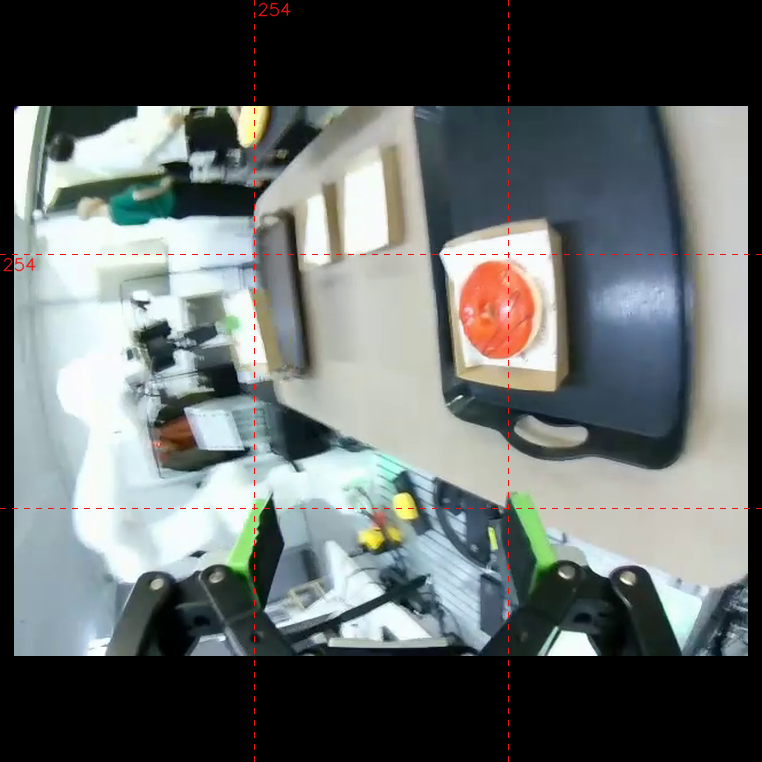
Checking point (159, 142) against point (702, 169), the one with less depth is point (702, 169).
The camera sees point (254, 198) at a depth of 273 cm.
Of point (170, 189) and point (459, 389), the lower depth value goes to point (459, 389).
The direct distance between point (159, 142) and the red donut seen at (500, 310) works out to 225 cm.
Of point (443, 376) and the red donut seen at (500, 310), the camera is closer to the red donut seen at (500, 310).
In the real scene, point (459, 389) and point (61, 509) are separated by 411 cm, point to point.
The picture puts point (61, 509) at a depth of 295 cm.
